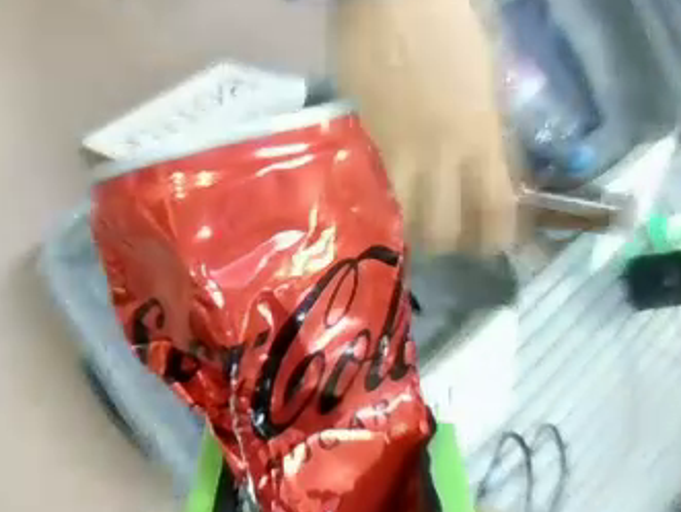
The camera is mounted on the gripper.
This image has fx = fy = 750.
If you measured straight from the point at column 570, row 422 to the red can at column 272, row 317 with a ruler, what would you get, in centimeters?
86.8
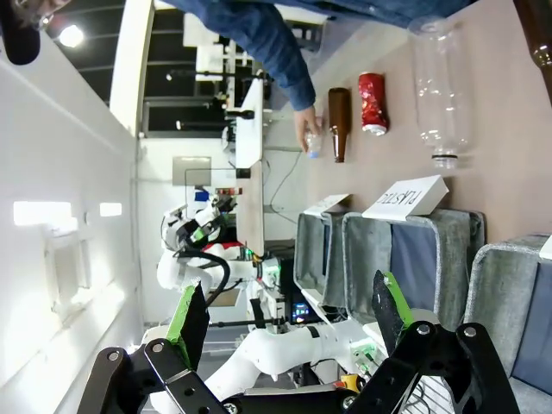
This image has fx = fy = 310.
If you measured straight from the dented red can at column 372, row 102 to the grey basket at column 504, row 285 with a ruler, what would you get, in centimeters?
44.6
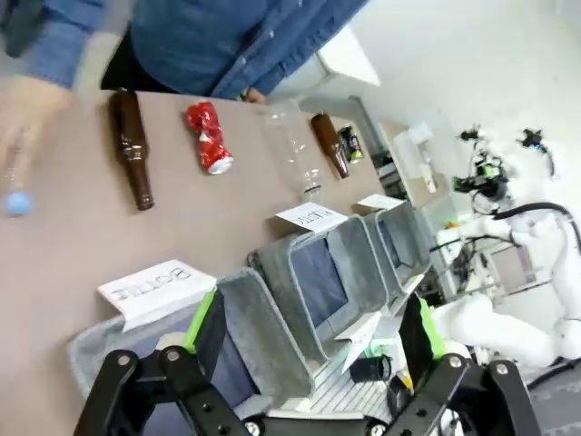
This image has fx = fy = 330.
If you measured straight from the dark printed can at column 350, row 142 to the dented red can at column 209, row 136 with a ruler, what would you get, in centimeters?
54.3
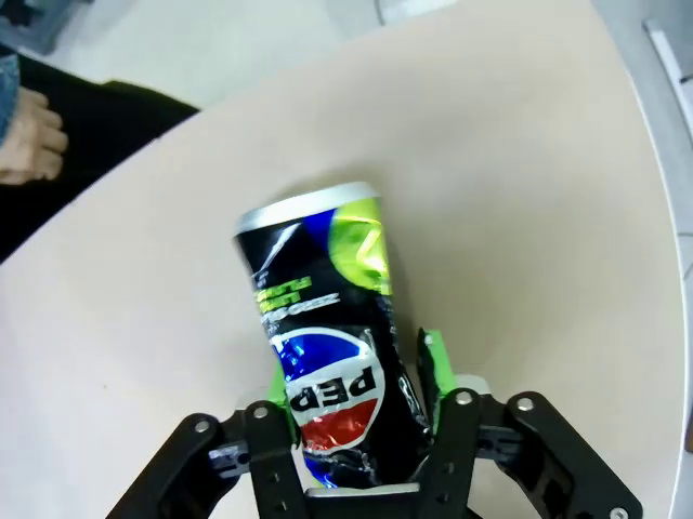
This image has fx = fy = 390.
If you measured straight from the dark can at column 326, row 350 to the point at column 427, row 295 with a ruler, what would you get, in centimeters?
5.8
